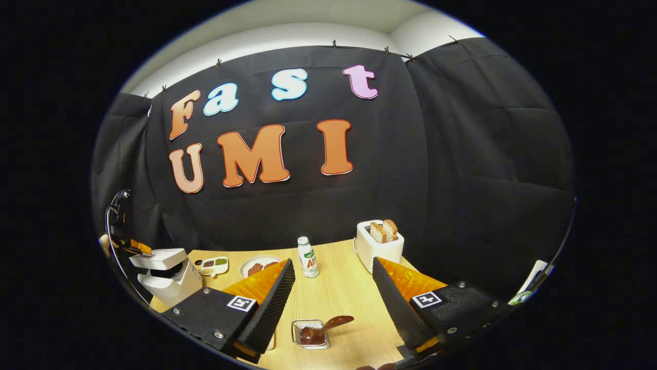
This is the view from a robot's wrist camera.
Q: How far back from the lens is the spot at <223, 124>? (Unit: inches) Digits only.
A: 26.9
Q: The spot at <245, 126> vs the spot at <429, 210>: is the first one nearer the camera? Reply YES or NO.
A: YES.
Q: Tell me the distance from the viewpoint to the spot at <314, 78>. (Unit: inches) Digits only.
A: 27.8
Q: Estimate the distance between the camera and the spot at <426, 165>. (Unit: inches) Digits only.
A: 36.1
Q: In this picture, how far from the camera is the spot at <248, 117>? (Unit: inches) Digits only.
A: 27.7
Q: I'd like the distance from the camera to the spot at <448, 114>. (Unit: inches) Digits only.
A: 25.4
